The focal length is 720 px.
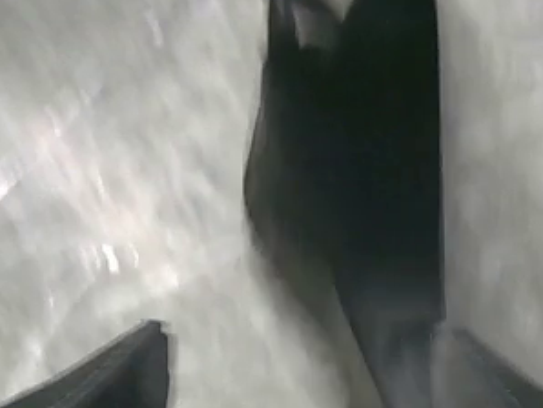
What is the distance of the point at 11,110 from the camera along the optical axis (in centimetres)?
46.5

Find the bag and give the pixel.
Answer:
(350, 181)

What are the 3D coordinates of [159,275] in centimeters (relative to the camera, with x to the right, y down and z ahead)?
(-6.8, 4.5, 44.7)

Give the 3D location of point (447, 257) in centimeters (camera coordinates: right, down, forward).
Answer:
(10.4, 3.2, 41.7)

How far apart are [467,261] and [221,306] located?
151 millimetres

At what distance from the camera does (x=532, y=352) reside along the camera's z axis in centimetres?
40.7

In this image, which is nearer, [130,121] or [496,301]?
[496,301]

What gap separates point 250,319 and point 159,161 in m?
0.112

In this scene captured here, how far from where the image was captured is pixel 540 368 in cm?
40.6

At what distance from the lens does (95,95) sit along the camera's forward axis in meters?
0.455

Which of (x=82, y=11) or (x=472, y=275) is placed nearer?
(x=472, y=275)

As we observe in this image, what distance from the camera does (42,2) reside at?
0.462m

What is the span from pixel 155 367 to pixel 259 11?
13.29 inches

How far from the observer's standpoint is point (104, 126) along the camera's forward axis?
454mm

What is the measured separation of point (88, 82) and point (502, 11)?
0.827 ft

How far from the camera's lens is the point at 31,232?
0.462 m

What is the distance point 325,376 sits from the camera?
16.85 inches
